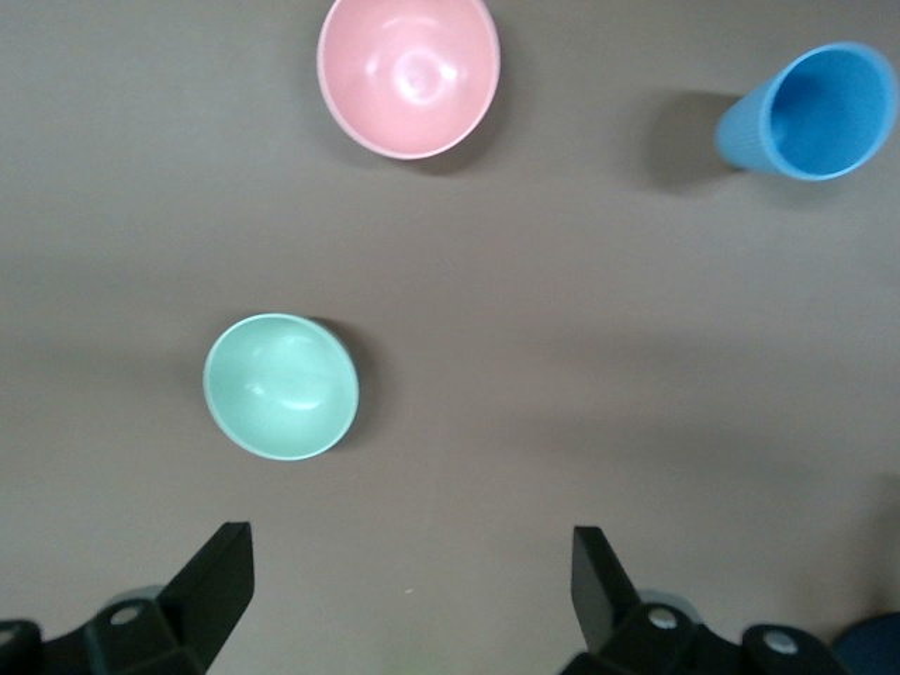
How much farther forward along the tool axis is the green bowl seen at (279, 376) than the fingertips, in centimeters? I'd say 36 centimeters.
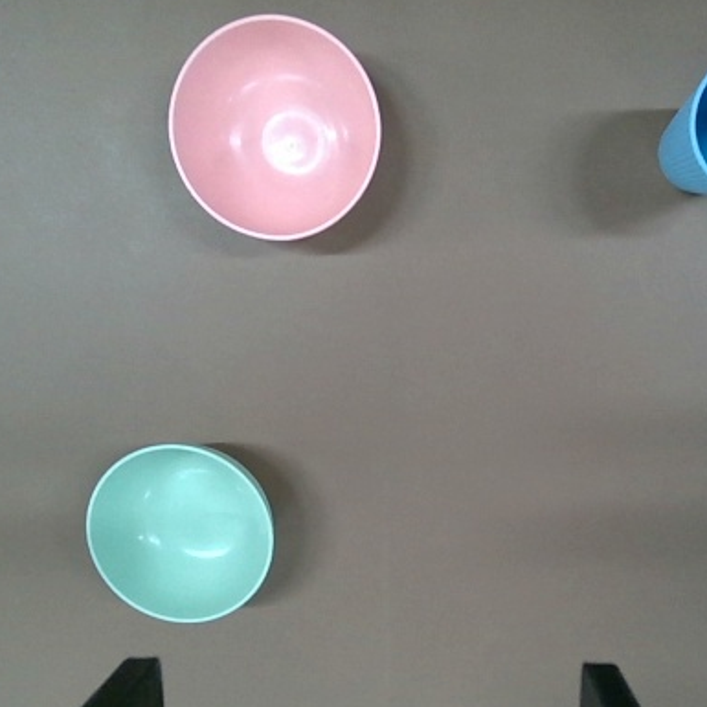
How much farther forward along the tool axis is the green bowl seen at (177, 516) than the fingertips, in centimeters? I'd say 39 centimeters.
